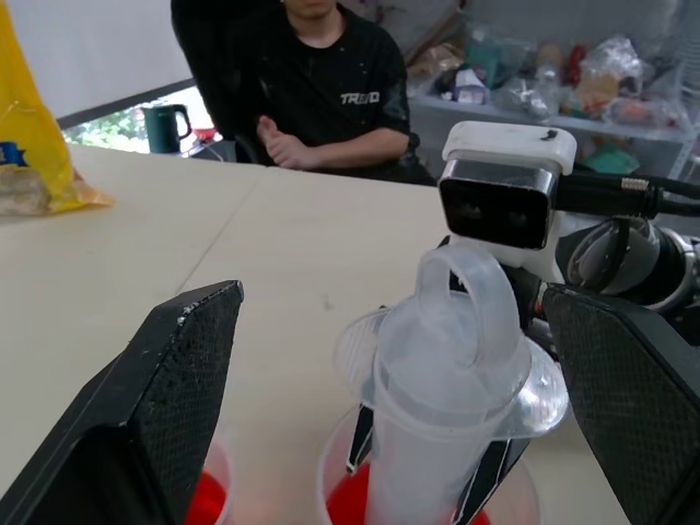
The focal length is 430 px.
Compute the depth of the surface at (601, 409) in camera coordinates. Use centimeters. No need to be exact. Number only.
8
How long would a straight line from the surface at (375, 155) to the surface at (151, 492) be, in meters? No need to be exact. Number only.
1.01
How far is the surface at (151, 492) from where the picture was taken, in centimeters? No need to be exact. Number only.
6
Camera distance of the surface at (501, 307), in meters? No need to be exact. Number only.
0.11
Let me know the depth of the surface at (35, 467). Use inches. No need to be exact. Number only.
2
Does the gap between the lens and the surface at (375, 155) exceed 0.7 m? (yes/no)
yes
